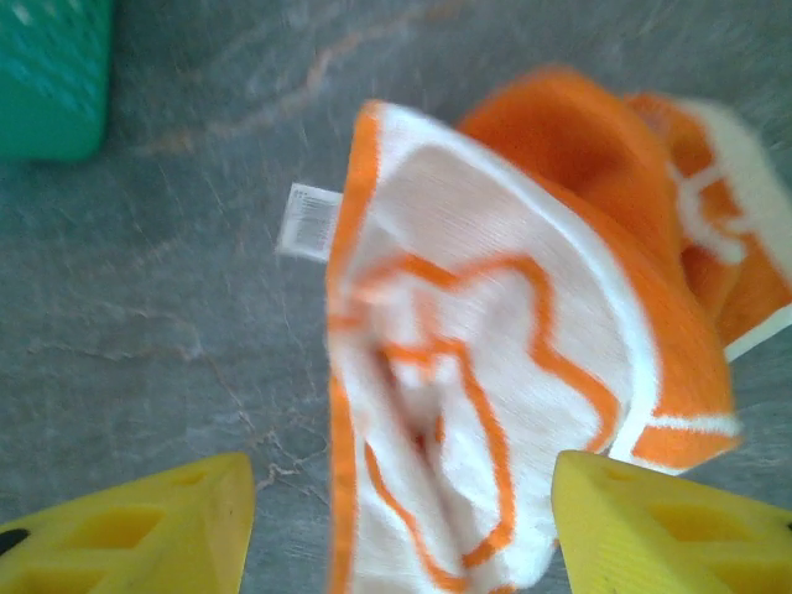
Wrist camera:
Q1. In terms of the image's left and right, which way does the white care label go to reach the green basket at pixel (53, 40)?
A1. Left

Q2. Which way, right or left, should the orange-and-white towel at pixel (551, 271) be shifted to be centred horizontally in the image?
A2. Left

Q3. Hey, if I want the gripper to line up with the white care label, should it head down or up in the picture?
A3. Up

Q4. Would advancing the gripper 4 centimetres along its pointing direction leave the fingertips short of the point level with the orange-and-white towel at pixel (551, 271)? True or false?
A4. True

